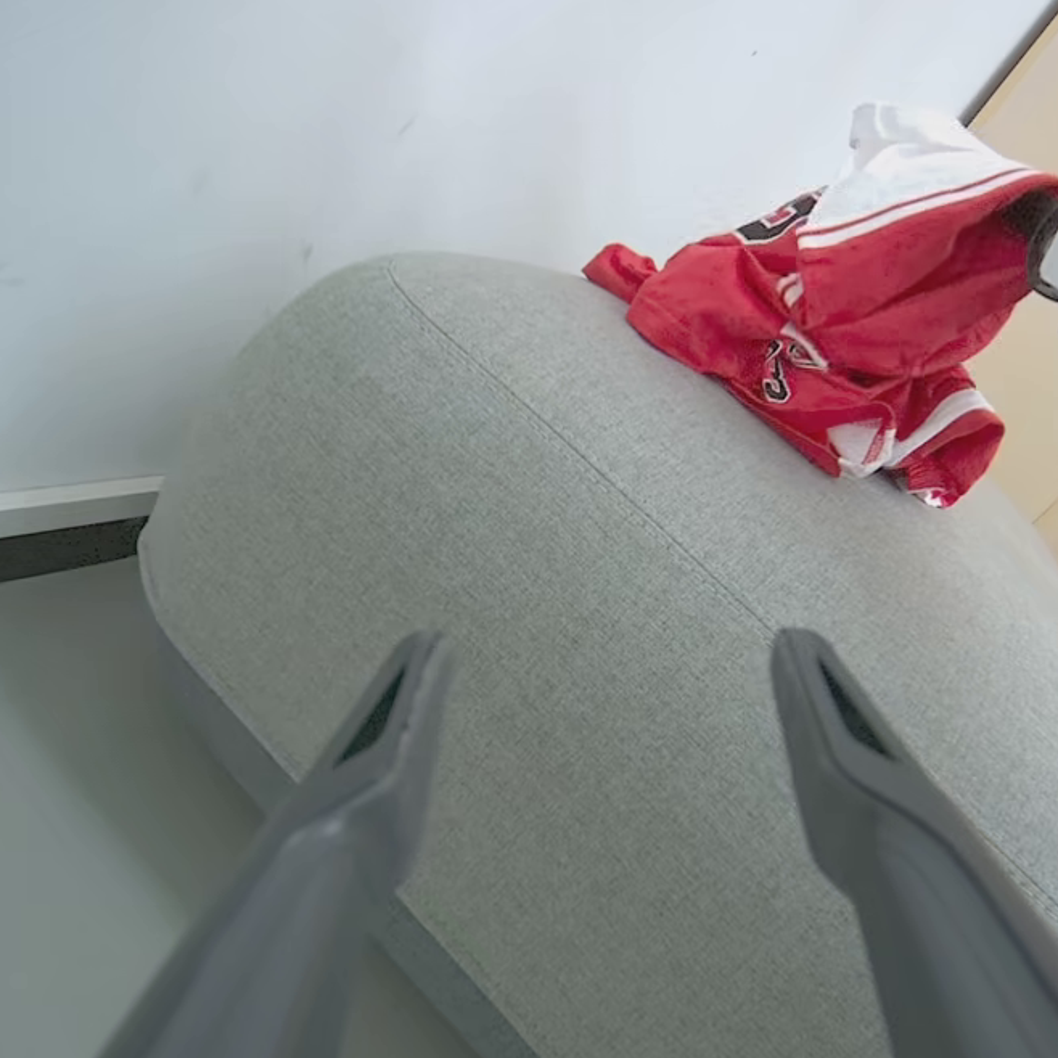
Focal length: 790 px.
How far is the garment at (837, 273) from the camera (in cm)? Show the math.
Physical size: about 16.9 cm
Edges: (759, 415), (927, 112)
Size in pixels = sqrt((927 - 759)^2 + (415 - 112)^2) = 346 px
Distance = focal length * physical size / size in pixels = 790 * 16.9 / 346 = 38.6 cm
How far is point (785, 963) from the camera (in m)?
0.304
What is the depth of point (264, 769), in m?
0.413
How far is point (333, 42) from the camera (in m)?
0.416
